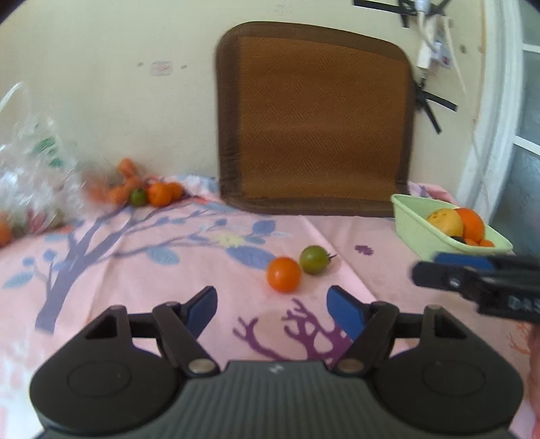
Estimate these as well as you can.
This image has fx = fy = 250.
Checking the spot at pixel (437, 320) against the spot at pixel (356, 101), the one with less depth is the spot at pixel (437, 320).
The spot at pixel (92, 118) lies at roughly 32 cm from the camera.
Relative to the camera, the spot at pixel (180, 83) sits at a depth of 34 cm.
